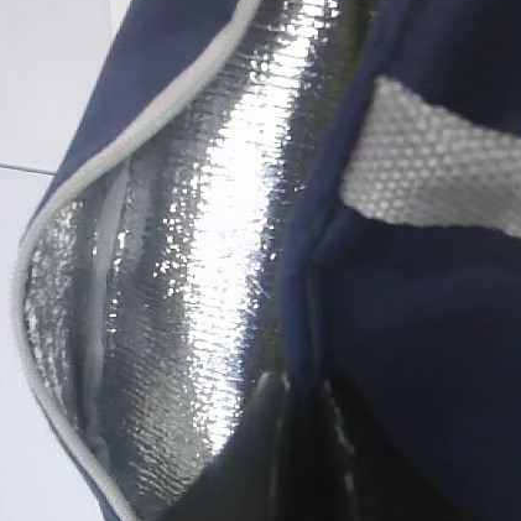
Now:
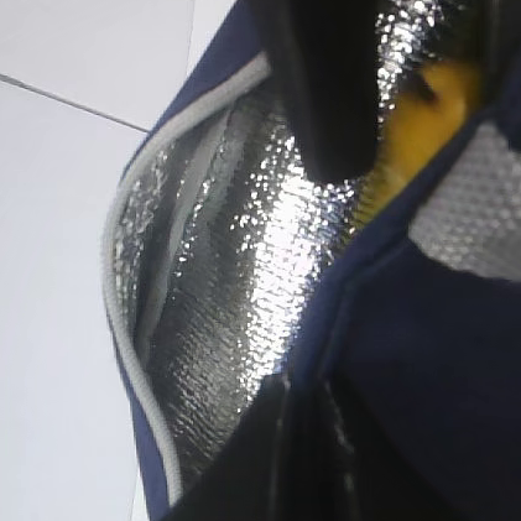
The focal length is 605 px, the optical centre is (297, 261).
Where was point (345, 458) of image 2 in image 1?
on the gripper
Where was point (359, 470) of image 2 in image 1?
on the gripper
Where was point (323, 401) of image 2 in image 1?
on the gripper
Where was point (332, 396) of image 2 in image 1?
on the gripper
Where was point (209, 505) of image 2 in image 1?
on the gripper
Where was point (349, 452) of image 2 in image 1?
on the gripper
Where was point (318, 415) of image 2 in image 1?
on the gripper
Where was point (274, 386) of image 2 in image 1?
on the gripper
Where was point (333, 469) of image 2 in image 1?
on the gripper
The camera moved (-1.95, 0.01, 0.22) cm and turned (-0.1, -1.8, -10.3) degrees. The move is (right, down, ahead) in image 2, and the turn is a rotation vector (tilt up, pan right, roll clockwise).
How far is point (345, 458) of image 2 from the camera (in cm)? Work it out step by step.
Match in image 1: it moves with the camera, so can't triangulate
Depth by eye ≈ 8.5 cm
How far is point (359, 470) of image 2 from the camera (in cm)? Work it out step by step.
Match in image 1: it moves with the camera, so can't triangulate
Depth by eye ≈ 8.2 cm
